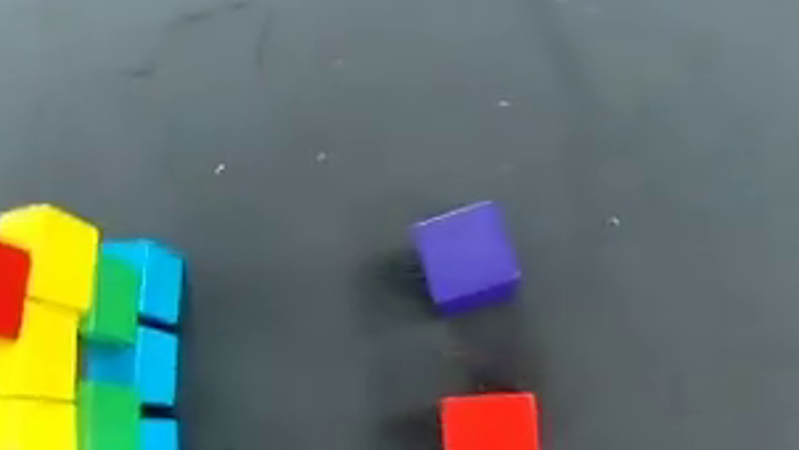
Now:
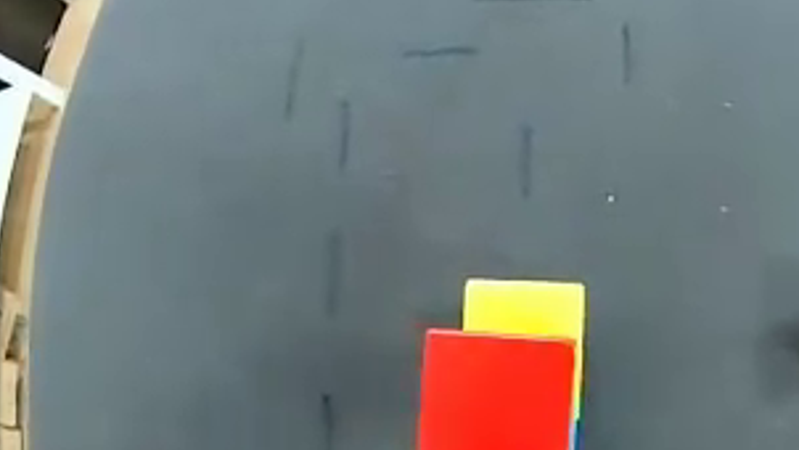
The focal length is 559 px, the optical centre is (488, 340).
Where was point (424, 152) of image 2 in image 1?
[104, 154]
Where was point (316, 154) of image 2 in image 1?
[43, 168]
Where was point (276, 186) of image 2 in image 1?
[18, 196]
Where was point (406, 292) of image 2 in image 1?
hidden
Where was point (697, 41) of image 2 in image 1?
[332, 15]
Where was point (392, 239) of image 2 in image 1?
hidden
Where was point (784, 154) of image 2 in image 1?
[398, 97]
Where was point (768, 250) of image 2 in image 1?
[366, 189]
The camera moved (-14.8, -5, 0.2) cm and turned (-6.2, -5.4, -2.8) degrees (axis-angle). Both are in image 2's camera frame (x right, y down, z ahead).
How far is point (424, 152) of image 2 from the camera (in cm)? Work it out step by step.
Same point in image 1: (104, 154)
Lens distortion: too large to triangulate
Depth ≈ 23.6 cm
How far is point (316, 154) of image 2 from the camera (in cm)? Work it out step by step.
Same point in image 1: (43, 168)
Lens distortion: too large to triangulate
Depth ≈ 24.1 cm
